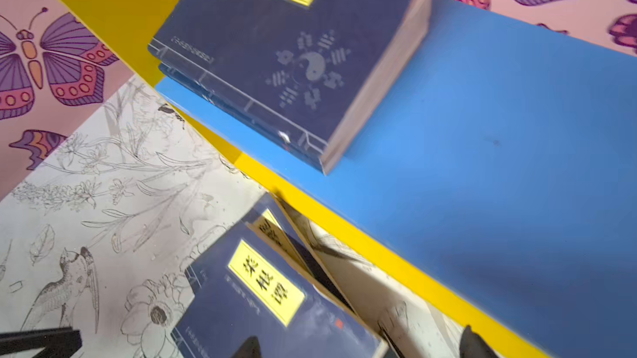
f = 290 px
Is the top book at x=292, y=32 more than 0.09 metres distant from the gripper fingertips along a straight line?
(A) No
(B) Yes
B

Determine whether the labelled book at x=260, y=297 must be displaced right or left in the image frame to align with the gripper.
(A) right
(B) left
A

In the photo, compared with the labelled book at x=260, y=297, is the top book at x=292, y=32 down or up?
(A) down
(B) up
B

